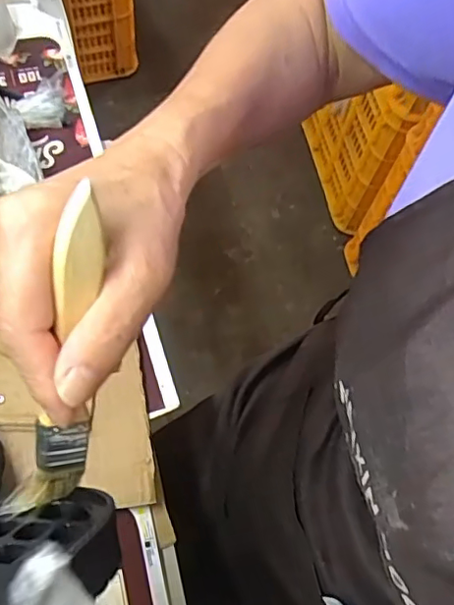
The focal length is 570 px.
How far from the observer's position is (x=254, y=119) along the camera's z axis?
0.325 m

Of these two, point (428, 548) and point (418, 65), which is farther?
point (418, 65)

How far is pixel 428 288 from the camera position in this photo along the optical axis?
243 millimetres

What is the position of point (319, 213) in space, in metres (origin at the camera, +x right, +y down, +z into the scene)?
(0.235, -0.220, 1.559)

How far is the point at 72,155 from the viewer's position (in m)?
0.536

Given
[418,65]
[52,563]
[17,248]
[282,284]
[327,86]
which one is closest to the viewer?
[52,563]

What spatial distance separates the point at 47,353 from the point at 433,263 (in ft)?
0.519

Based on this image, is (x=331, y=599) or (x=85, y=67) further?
(x=85, y=67)

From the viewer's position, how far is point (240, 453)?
455 millimetres

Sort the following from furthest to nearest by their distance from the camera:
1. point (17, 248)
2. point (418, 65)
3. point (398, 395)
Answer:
point (418, 65), point (398, 395), point (17, 248)

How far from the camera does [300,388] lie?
43.9cm

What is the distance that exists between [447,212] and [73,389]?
0.166 m

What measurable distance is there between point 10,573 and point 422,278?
19.8 cm

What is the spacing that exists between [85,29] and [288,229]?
0.714m

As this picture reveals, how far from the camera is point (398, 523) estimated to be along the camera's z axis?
221mm

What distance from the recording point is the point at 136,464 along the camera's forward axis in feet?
1.276

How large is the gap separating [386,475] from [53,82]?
46.4 cm

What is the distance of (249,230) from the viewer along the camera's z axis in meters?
1.477

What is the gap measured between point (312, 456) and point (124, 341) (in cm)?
22.0

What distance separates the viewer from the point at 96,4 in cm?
143.8

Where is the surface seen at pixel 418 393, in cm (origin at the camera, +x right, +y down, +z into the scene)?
(7.0, 3.5, 21.6)

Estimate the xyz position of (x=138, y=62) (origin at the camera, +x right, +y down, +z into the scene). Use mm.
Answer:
(-253, -649, 1640)

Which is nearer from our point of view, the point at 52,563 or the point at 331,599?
the point at 52,563
